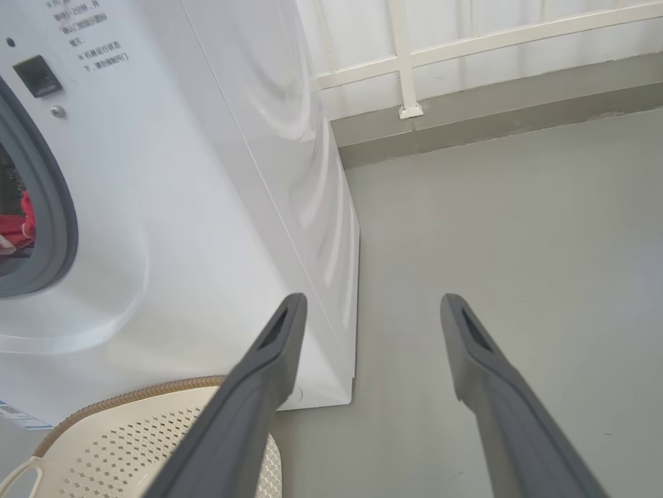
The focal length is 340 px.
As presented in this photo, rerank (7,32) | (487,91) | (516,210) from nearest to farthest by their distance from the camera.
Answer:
(7,32)
(516,210)
(487,91)

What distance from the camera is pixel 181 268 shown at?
1.024 feet

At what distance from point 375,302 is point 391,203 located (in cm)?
33.9

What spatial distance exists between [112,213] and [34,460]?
34.4 cm

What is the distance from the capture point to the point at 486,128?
0.983m

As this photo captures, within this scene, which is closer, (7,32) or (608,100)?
(7,32)

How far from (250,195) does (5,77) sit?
0.170 meters

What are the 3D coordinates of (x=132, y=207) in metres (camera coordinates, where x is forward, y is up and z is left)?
(0.281, 0.031, 0.155)

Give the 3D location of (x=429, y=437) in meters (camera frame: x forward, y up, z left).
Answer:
(0.415, -0.247, -0.128)

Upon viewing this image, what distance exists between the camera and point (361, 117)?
1192 mm

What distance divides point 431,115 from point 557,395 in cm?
89.8

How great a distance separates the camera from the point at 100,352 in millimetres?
405

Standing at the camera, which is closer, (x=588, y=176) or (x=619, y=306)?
(x=619, y=306)

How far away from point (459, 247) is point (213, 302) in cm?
50.6

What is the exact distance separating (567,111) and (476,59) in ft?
1.099

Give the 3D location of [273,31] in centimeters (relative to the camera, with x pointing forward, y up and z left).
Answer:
(41.6, 25.0, 6.6)

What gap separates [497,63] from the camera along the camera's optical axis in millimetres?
1085

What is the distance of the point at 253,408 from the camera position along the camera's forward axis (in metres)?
0.071

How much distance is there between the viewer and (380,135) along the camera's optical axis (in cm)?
105.7

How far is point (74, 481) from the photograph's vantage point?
0.427 meters

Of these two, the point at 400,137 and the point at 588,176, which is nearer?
the point at 588,176

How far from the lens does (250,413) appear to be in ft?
0.227

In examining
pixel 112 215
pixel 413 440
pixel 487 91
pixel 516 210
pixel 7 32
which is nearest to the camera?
pixel 7 32
